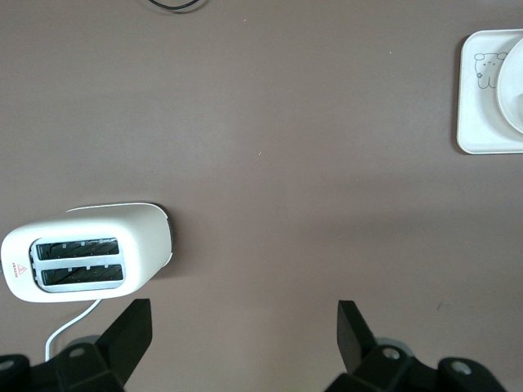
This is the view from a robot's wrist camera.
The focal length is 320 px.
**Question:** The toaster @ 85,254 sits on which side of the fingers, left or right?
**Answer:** left

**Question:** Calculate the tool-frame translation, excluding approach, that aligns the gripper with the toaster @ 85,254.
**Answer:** left: 276 mm, down: 55 mm

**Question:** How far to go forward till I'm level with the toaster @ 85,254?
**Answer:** 335 mm

